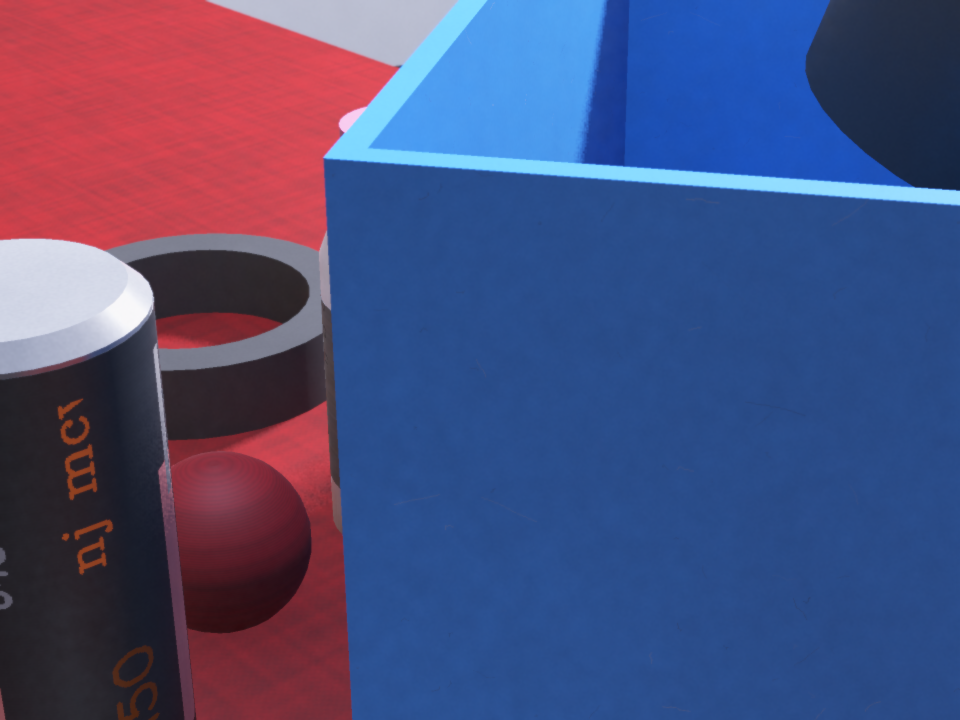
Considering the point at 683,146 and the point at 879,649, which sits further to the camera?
the point at 683,146

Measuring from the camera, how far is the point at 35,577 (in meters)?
0.316

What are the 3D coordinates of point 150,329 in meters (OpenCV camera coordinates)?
(-0.060, -0.006, 0.320)

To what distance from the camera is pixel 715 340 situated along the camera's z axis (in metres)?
0.273

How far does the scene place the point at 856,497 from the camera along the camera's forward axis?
280 millimetres

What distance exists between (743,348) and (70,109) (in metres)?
0.600

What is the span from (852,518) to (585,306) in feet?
0.180

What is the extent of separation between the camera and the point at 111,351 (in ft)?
1.009

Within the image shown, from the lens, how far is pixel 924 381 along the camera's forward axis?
0.881ft

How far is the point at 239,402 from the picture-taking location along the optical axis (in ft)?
1.766

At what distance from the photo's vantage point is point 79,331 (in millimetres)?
305

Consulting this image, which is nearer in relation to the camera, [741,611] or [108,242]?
[741,611]

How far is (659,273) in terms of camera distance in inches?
10.64

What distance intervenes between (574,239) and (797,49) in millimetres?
301

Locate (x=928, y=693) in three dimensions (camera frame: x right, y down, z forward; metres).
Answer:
(0.074, 0.055, 0.293)

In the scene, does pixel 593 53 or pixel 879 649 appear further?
pixel 593 53

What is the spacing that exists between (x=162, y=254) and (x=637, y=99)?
6.72 inches
